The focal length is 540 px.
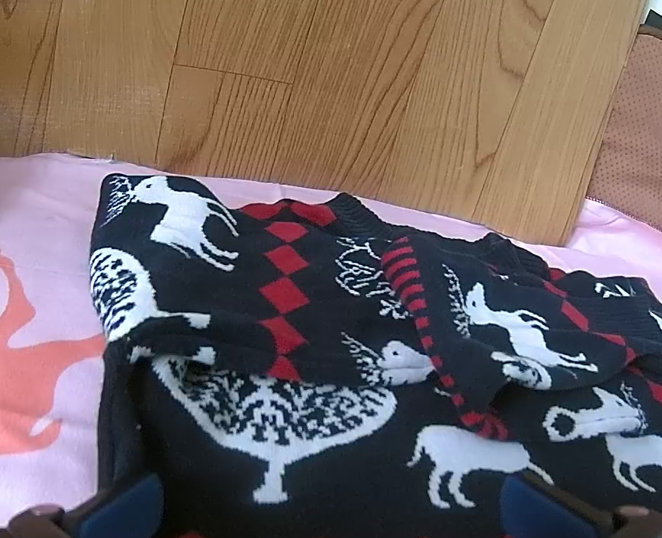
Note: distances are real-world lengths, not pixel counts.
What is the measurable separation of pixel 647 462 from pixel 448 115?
0.288m

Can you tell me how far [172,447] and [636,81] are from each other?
18.53 inches

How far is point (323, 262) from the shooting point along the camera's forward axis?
265 mm

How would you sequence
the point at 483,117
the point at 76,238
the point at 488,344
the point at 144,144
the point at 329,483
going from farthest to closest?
the point at 483,117 > the point at 144,144 > the point at 76,238 > the point at 488,344 > the point at 329,483

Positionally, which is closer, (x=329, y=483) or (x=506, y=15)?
(x=329, y=483)

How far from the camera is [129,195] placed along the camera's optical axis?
0.798 feet

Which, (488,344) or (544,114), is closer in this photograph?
(488,344)

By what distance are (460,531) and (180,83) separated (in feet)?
1.060

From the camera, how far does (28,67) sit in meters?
0.315

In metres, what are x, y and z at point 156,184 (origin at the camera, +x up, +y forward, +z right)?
(0.042, 0.252, -0.083)

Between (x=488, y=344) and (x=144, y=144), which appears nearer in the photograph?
(x=488, y=344)

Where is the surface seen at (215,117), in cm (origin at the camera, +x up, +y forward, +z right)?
(10.8, 36.9, -8.1)

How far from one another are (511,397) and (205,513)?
0.407 feet

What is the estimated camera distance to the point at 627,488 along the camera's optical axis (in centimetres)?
18.8

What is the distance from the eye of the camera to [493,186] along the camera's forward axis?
0.437m

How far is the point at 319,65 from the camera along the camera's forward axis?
0.366 meters

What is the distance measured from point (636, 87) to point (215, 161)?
0.366 metres

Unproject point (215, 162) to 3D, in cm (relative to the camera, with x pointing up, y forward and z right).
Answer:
(7.8, 38.4, -8.2)

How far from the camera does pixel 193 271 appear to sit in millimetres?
206

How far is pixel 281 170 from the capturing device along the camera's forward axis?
39.9 centimetres

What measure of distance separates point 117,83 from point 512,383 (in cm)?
31.0

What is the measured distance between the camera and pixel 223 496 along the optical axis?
14.0 centimetres

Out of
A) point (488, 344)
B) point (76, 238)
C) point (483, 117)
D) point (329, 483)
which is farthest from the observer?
point (483, 117)
